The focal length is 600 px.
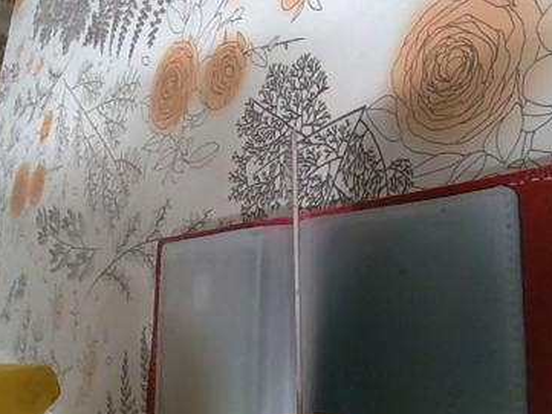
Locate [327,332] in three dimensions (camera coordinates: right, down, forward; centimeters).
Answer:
(1.1, 2.7, 12.9)

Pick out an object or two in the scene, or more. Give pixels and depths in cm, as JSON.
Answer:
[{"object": "open card holder", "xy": [412, 312], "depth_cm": 11.4}]

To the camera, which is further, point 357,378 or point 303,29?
point 303,29

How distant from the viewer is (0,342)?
39.4 centimetres

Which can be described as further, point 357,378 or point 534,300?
point 357,378

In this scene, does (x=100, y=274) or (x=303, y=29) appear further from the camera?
(x=100, y=274)

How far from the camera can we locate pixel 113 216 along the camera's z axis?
0.28m

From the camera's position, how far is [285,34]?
195 millimetres

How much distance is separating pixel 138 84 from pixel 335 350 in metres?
0.20

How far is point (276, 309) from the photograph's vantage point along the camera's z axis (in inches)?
5.54

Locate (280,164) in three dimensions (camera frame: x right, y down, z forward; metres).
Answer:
(0.002, -0.013, 0.185)

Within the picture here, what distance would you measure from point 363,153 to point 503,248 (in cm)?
6.0

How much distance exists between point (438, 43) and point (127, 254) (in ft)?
0.55

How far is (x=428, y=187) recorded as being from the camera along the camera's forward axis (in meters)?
0.14

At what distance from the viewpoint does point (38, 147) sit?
0.40 metres

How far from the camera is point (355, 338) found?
0.12 metres

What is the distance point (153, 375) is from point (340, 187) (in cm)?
9.9

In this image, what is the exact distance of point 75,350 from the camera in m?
0.29
